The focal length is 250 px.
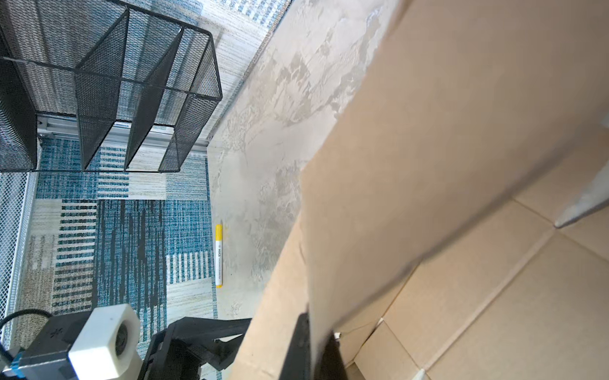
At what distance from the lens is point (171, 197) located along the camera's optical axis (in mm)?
723

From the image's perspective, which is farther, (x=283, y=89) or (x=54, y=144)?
(x=54, y=144)

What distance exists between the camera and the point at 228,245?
0.585m

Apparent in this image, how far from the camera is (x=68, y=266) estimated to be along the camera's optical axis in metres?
0.565

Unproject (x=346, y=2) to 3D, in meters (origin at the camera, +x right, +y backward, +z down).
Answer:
(0.051, -0.294, -0.210)

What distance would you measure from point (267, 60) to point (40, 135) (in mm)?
572

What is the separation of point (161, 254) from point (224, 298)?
0.221 m

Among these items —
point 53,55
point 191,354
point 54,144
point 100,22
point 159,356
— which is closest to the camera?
point 159,356

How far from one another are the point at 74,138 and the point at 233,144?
0.414 metres

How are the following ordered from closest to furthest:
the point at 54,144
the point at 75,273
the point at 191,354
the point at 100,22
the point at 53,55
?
the point at 191,354 → the point at 100,22 → the point at 53,55 → the point at 75,273 → the point at 54,144

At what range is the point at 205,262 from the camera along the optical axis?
72.4 centimetres

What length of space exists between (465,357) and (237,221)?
46.3 centimetres

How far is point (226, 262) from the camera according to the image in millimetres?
588

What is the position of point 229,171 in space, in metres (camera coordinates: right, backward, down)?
(-0.178, -0.595, -0.042)

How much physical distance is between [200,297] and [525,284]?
72.1 cm

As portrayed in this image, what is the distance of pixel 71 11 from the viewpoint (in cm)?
37.6

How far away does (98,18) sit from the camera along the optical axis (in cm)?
39.0

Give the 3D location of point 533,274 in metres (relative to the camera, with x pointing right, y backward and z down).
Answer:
(0.140, -0.147, 0.048)

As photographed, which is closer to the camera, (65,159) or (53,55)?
(53,55)

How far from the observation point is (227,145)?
613mm

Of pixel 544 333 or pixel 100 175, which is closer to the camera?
pixel 544 333

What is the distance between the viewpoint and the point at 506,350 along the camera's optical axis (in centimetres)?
15.2

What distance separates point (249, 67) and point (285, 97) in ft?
0.557
